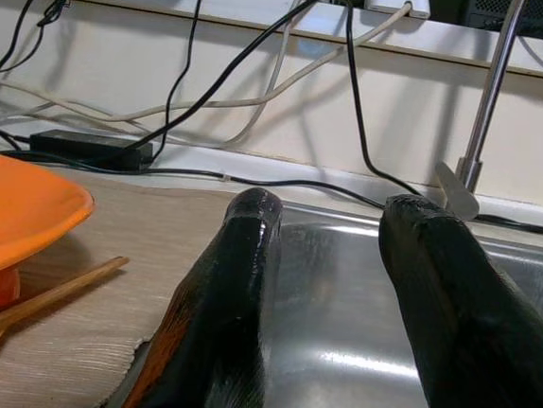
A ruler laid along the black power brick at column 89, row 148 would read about 14.4cm.
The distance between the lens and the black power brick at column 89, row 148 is 46.1cm.
